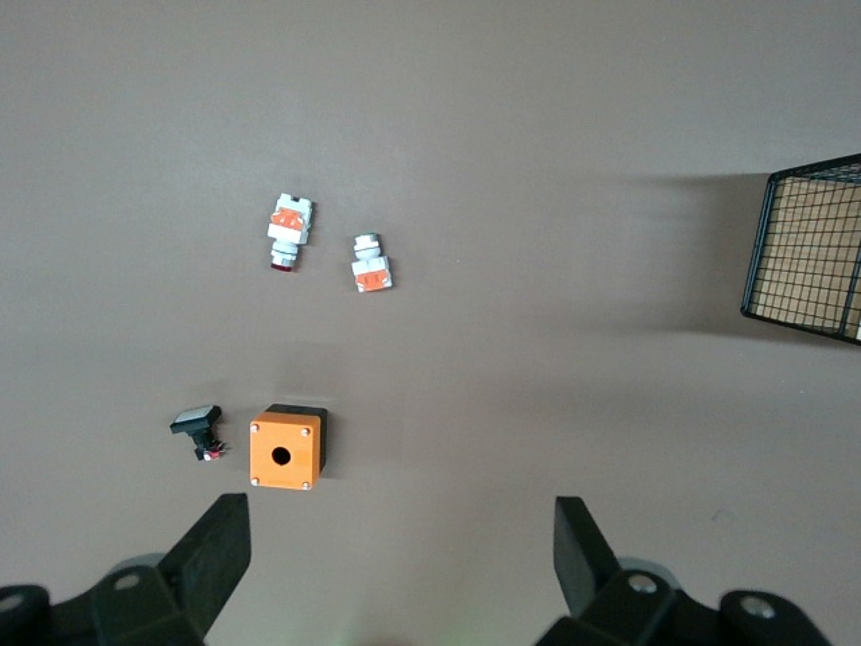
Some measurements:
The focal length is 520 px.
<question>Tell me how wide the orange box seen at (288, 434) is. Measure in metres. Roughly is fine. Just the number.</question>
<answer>0.08</answer>
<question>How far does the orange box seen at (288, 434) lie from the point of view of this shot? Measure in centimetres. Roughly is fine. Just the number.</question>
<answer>58</answer>
